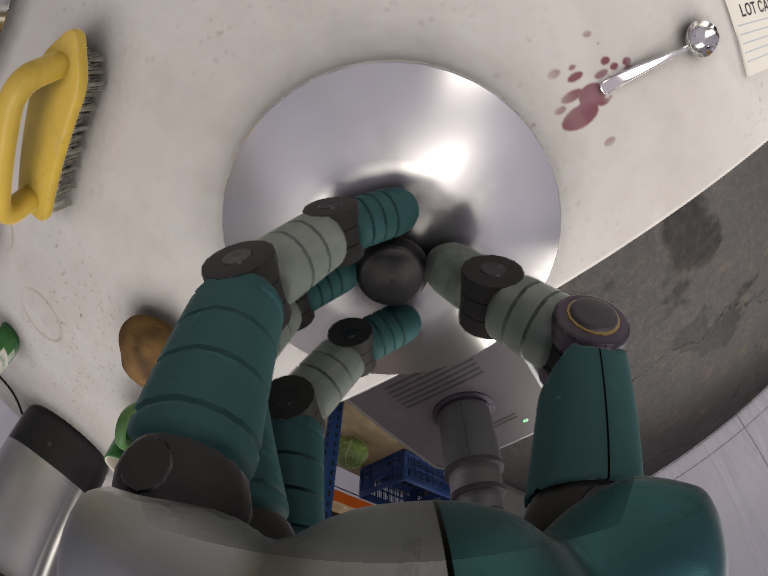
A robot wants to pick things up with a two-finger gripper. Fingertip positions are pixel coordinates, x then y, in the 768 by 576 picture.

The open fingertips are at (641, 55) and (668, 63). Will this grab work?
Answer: No

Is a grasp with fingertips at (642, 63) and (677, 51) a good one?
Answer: No

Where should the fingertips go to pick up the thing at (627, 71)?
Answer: [[647, 41], [662, 76]]

